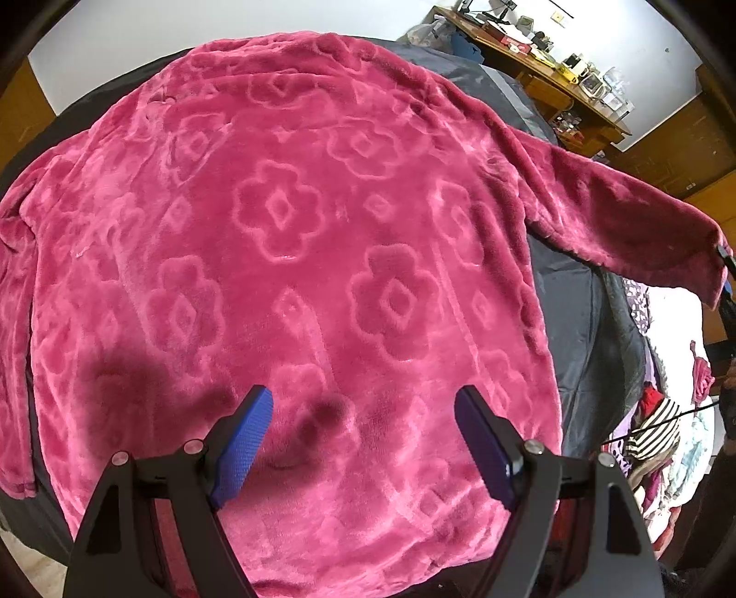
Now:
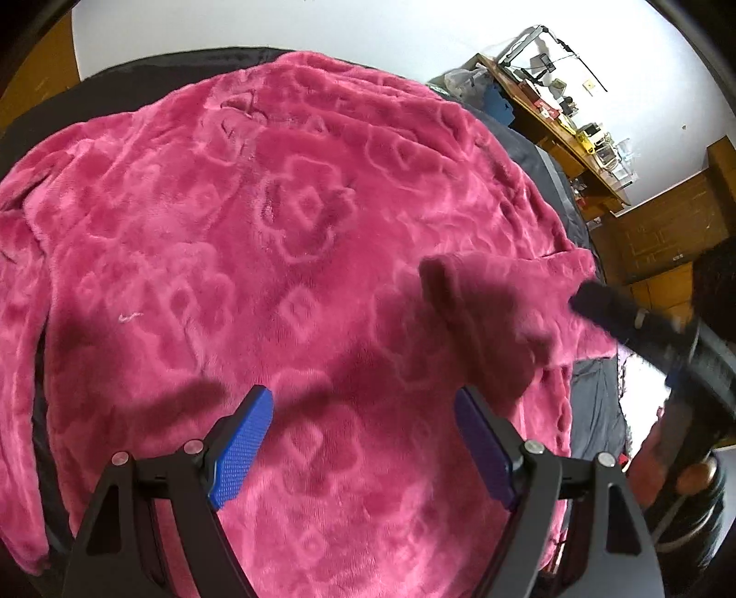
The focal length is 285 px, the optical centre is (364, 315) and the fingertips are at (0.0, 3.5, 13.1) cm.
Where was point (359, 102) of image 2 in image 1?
[245, 62]
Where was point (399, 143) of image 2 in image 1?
[274, 78]
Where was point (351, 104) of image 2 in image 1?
[240, 66]
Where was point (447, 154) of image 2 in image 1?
[325, 73]
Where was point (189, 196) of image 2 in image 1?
[120, 166]
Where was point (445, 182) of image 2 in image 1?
[322, 94]
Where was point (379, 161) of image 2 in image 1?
[260, 98]
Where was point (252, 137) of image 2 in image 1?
[162, 115]
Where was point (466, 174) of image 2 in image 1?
[348, 82]
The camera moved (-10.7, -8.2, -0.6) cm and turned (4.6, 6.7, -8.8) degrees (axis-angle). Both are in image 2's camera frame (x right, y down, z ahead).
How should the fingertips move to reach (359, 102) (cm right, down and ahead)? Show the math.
Same point in image 1: (245, 62)
Lens distortion: too large to triangulate
Depth ≈ 21.0 cm
Right of the camera ≈ -0.5 cm
Down from the camera ≈ -19.8 cm
Offset = (right, down, depth) - fingertips = (-0.5, -19.8, 21.0) - (0.0, 3.5, 13.1) = (-0.5, -23.3, 7.9) cm
Between the fingers? no
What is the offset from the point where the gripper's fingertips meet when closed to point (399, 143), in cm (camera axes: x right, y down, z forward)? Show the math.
Same point in image 1: (274, 78)
Lens distortion: too large to triangulate
Depth ≈ 21.4 cm
Right of the camera ≈ 3.0 cm
Down from the camera ≈ -15.0 cm
Offset = (right, down, depth) - fingertips = (3.0, -15.0, 21.4) - (0.0, 3.5, 13.1) = (3.0, -18.5, 8.3) cm
Between the fingers? no
